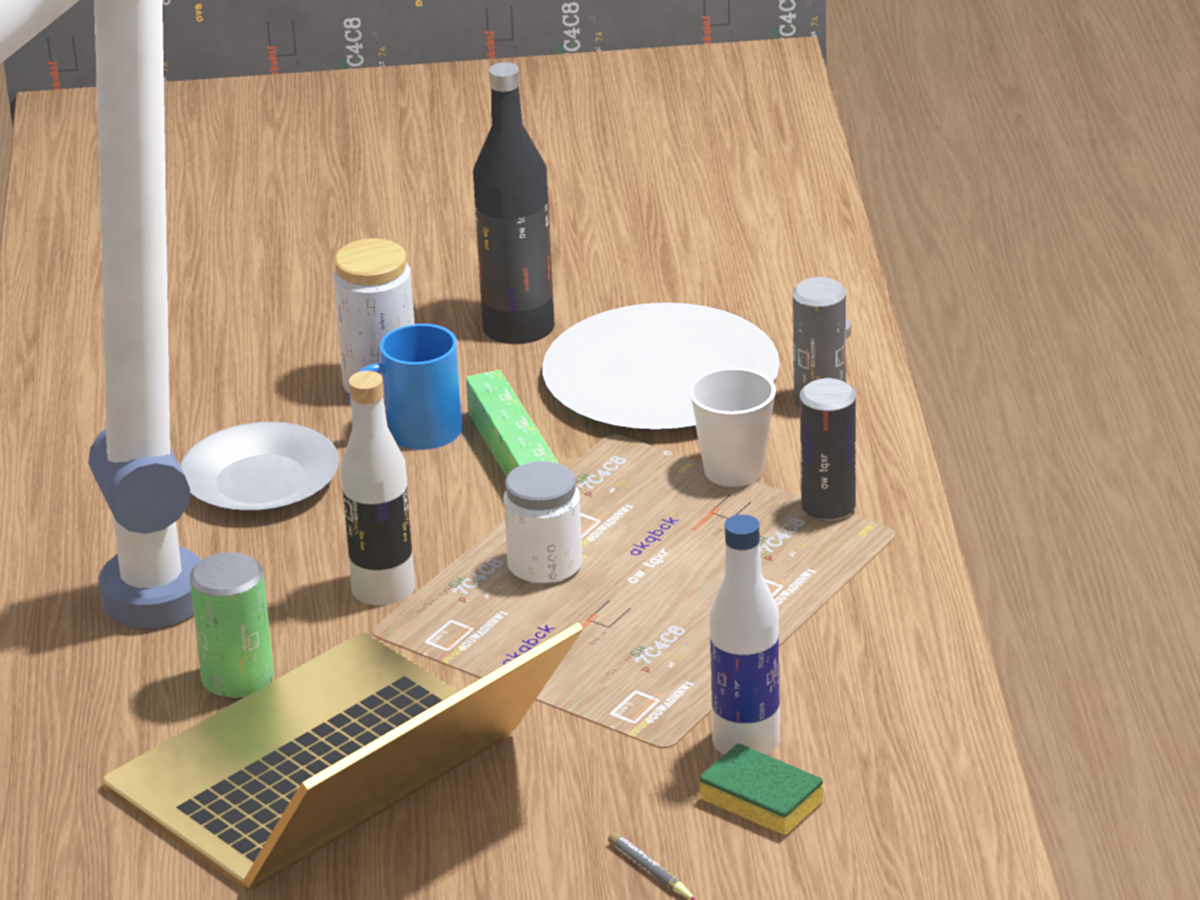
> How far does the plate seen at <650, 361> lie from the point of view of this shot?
388 centimetres
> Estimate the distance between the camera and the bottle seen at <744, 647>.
326 centimetres
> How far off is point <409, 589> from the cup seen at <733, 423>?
35 centimetres
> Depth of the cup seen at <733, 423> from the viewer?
363 centimetres
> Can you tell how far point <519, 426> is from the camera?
371 centimetres
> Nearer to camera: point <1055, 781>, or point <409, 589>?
point <409, 589>
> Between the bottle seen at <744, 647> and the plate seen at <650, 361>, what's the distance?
67 centimetres
